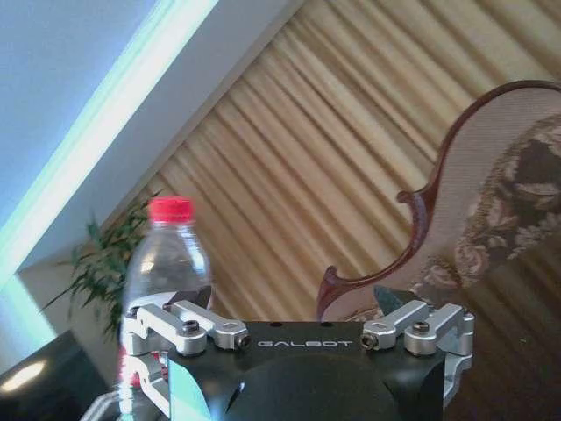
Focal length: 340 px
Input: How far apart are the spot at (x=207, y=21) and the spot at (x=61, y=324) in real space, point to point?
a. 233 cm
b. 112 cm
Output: a
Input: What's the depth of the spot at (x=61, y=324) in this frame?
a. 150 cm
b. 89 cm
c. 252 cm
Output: c
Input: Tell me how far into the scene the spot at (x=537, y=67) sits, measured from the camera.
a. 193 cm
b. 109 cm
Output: a
